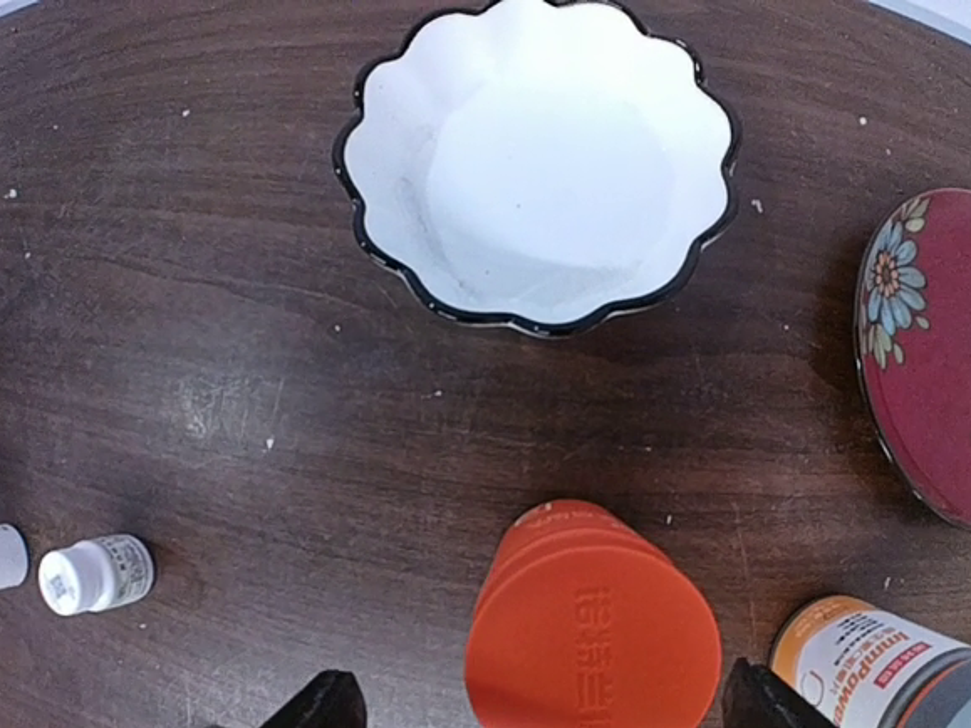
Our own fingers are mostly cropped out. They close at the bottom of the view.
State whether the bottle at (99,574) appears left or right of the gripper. left
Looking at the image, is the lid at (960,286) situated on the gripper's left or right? right
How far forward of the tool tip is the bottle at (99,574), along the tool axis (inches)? 2.5 inches
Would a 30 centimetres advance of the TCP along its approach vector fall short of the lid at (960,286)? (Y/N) N
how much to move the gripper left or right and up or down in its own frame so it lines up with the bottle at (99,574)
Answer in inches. left by 6.7 inches and down by 1.7 inches
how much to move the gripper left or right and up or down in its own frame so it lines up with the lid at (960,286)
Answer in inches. right by 7.7 inches and up by 2.0 inches
